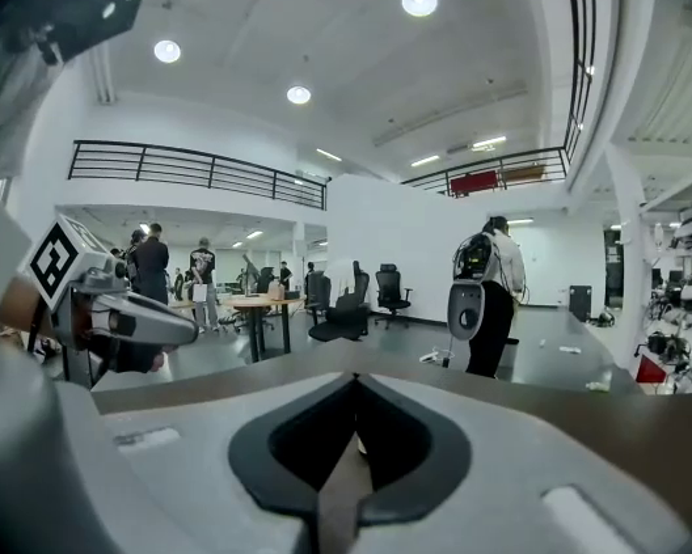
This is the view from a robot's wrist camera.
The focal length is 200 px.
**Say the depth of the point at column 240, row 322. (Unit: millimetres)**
3595 millimetres

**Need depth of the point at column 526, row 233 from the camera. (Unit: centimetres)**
374.5 centimetres

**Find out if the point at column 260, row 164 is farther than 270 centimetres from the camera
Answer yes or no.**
Yes

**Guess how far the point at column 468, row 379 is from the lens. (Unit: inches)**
15.2 inches

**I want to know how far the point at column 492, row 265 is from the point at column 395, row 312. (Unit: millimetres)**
2404 millimetres

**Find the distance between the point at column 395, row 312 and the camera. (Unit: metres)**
3.498 metres

